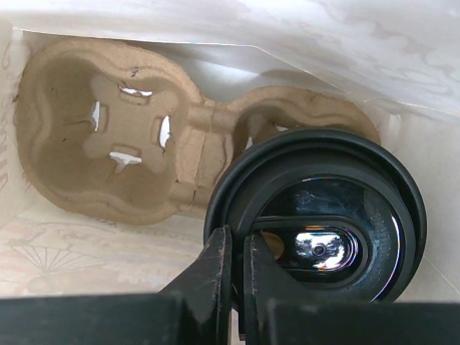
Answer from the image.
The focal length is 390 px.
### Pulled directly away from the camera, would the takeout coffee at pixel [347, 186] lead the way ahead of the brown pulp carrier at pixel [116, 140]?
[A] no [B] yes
A

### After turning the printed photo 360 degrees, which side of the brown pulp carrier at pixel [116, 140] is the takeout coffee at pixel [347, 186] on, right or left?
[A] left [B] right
B

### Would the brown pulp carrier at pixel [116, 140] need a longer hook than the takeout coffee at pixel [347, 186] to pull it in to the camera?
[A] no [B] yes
B

